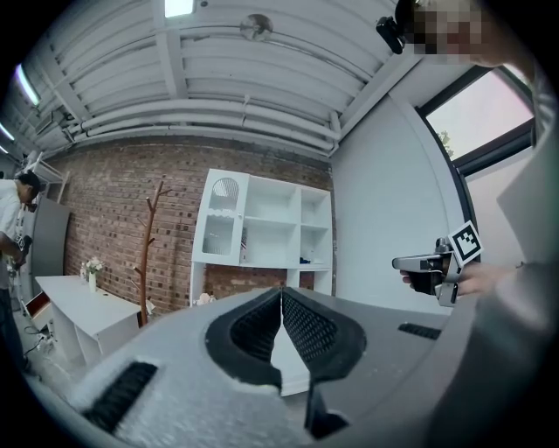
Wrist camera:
<question>Depth reading at the spot at (354, 221), in millimetres?</question>
<answer>about 1214 mm</answer>
<question>Distance of the spot at (313, 329) from the lens, in millimetres?</question>
<answer>about 68 mm</answer>
<question>Quick one: depth of the spot at (365, 279), in millimetres?</question>
<answer>about 985 mm</answer>
<question>What distance is the spot at (255, 221) from the camera at, in millimetres?</question>
<answer>about 946 mm</answer>
<question>Depth reading at the spot at (273, 164), in millimetres?</question>
<answer>about 1380 mm</answer>
